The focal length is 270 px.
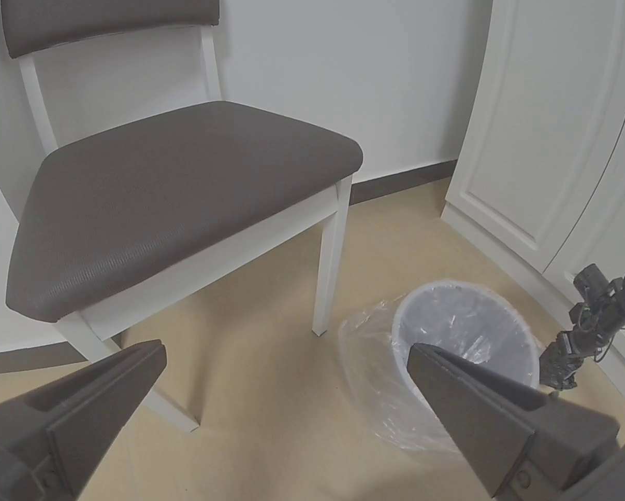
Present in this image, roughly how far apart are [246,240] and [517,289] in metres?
0.843

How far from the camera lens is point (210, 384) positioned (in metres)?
0.499

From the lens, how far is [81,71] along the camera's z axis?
0.335m

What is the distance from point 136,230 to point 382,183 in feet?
3.072

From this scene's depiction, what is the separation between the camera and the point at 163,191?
217 mm

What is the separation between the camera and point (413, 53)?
683 millimetres

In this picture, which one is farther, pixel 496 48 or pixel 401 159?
pixel 401 159

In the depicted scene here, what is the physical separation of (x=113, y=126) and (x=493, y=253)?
110.5 centimetres

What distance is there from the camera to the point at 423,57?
2.323 feet

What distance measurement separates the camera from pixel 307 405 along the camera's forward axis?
0.493 metres

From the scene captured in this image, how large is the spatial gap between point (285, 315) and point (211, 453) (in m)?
0.337

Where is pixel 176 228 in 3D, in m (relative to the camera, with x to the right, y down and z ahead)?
(-0.102, -0.015, 0.185)

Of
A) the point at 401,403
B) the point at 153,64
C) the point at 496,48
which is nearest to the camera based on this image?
the point at 401,403

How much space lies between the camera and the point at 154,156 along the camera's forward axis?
0.271 m

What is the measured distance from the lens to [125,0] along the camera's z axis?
252mm

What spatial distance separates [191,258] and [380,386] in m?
0.287

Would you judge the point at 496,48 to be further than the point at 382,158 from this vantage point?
No

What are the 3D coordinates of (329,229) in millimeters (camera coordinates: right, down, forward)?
(24, -31, 394)

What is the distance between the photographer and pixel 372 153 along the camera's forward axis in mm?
874

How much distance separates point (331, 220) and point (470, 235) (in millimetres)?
697

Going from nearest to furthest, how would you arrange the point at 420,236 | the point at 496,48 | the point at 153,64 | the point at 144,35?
1. the point at 144,35
2. the point at 153,64
3. the point at 496,48
4. the point at 420,236

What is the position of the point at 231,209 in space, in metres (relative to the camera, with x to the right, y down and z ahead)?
(-0.066, -0.033, 0.211)
